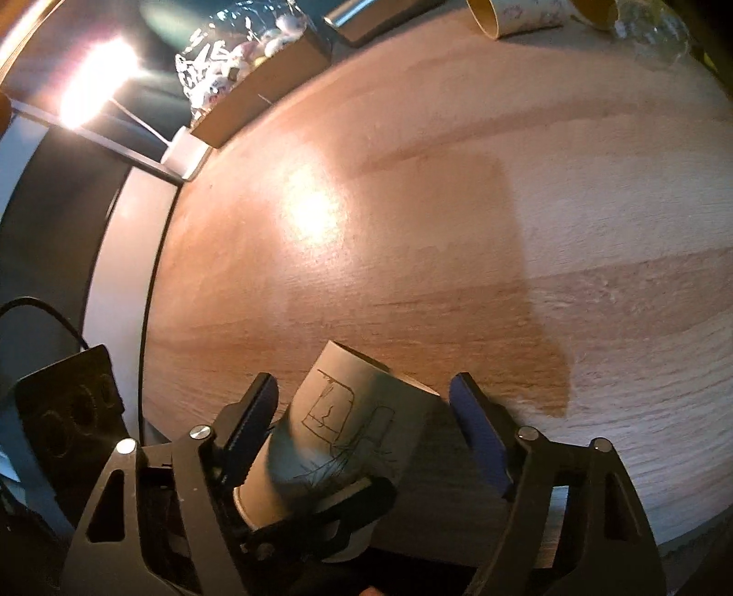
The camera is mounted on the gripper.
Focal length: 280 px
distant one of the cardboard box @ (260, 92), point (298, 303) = cardboard box @ (260, 92)
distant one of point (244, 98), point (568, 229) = point (244, 98)
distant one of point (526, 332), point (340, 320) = point (340, 320)
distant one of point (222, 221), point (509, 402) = point (222, 221)
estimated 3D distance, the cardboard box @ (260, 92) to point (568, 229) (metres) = 0.409
